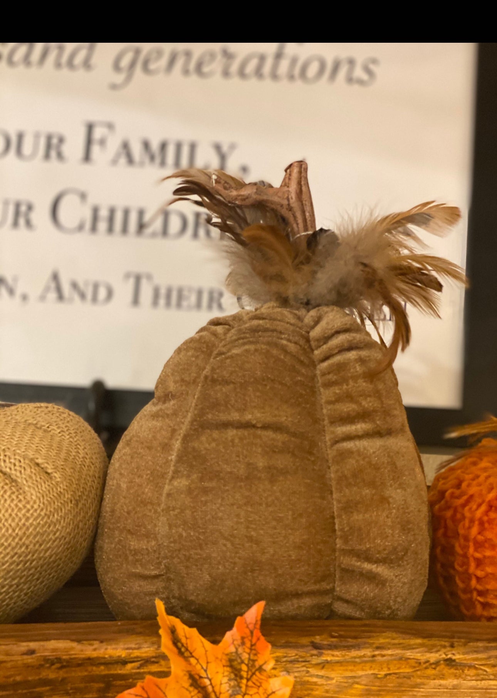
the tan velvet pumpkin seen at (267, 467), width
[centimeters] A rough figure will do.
14 centimetres
